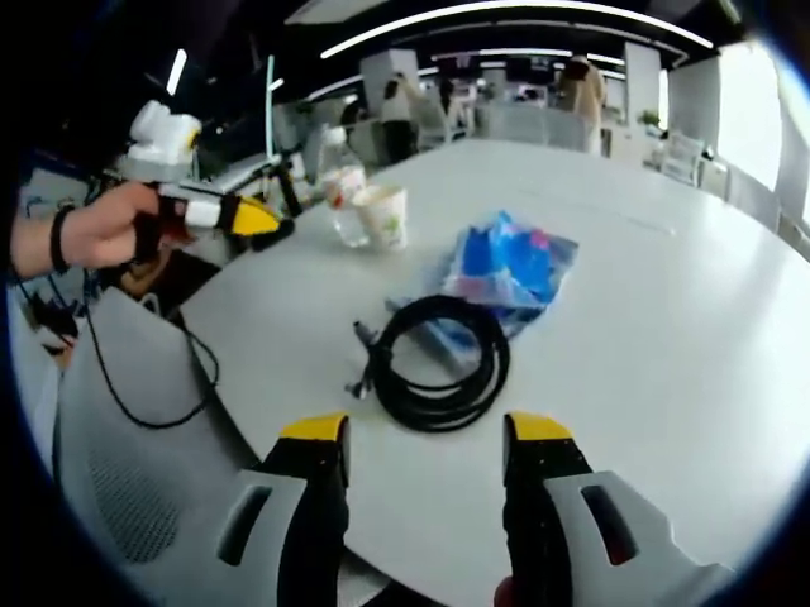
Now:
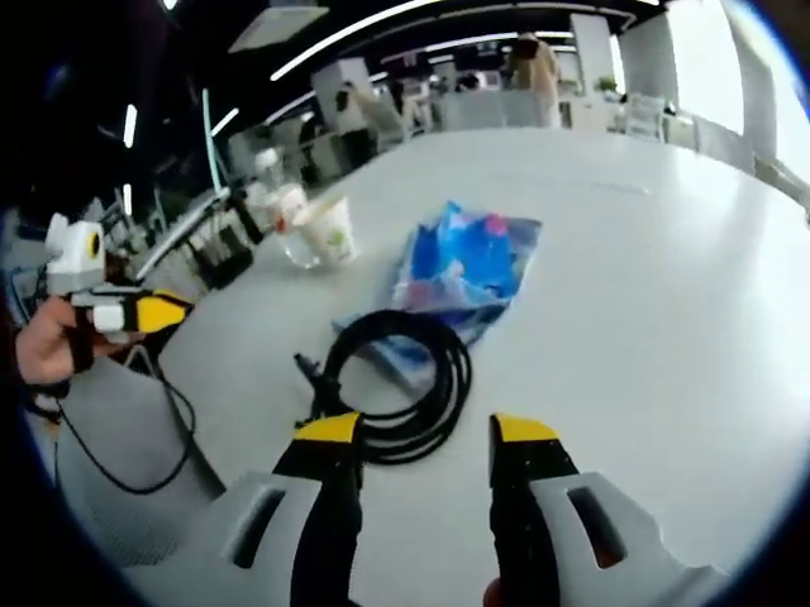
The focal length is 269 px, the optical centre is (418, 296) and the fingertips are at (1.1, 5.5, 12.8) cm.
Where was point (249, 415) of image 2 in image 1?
[287, 374]
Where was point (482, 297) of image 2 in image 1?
[526, 300]
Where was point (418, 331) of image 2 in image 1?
[473, 319]
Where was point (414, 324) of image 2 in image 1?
[470, 312]
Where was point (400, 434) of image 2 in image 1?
[443, 405]
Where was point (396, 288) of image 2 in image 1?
[447, 280]
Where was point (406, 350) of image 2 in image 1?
[455, 334]
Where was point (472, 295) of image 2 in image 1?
[518, 296]
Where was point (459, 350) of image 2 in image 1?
[503, 341]
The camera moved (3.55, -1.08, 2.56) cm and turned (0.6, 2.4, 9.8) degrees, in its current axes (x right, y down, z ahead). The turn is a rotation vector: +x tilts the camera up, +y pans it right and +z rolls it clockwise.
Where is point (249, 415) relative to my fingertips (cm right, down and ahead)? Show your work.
In image 1: (287, 374)
Lens distortion: too large to triangulate
Depth: about 19.6 cm
Right of the camera: about -15.7 cm
Down from the camera: about 11.1 cm
From the fingertips = (right, down, depth) - fingertips = (-15.7, 11.1, 19.6) - (1.1, 5.5, 12.8) = (-16.8, 5.6, 6.8) cm
If I closed now, would that point be between the fingertips? no
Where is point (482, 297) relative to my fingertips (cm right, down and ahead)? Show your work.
In image 1: (526, 300)
Lens distortion: too large to triangulate
Depth: about 20.0 cm
Right of the camera = (x - centre x) * depth / focal length = (482 - 418) * 20.0 / 269 = 4.8 cm
Down from the camera = (y - centre y) * depth / focal length = (297 - 296) * 20.0 / 269 = 0.1 cm
From the fingertips = (right, down, depth) - fingertips = (4.8, 0.1, 20.0) - (1.1, 5.5, 12.8) = (3.7, -5.4, 7.2) cm
If I closed now, would that point be between the fingertips? no
